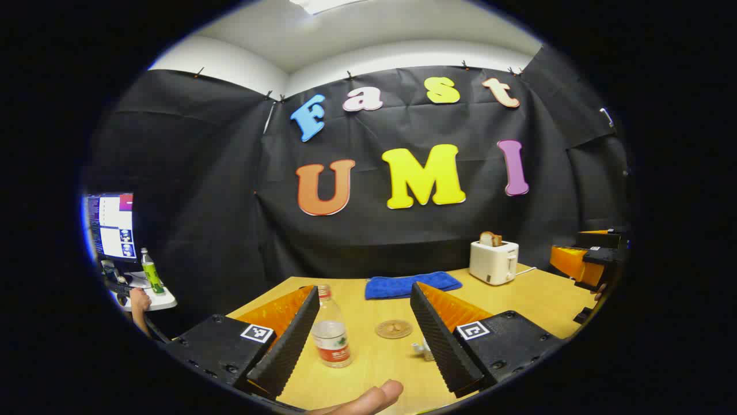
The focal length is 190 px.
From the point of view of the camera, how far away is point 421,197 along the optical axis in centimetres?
70.4

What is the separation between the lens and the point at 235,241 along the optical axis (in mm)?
661

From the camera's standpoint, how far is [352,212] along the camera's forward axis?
29.60 inches

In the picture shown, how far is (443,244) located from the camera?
2.242ft

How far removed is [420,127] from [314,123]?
1.827 feet

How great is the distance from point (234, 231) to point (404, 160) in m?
0.84

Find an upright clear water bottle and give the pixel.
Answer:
[330, 335]

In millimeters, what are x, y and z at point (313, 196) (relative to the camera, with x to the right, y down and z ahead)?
(-244, -68, 793)

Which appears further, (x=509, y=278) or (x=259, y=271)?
(x=259, y=271)

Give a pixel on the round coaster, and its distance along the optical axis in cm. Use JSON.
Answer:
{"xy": [394, 329], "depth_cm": 33.4}

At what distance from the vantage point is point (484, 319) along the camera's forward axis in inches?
2.60

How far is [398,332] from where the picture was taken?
0.32 meters

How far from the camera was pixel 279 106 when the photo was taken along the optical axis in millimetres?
926

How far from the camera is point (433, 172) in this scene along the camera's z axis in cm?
70.1

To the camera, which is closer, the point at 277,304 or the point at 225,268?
the point at 277,304

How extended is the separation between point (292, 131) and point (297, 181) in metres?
0.36

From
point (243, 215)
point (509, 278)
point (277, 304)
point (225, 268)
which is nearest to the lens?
point (277, 304)

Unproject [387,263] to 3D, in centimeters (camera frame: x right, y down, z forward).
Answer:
(8.2, 24.9, 71.5)

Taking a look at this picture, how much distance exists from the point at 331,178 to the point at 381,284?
1.782 feet
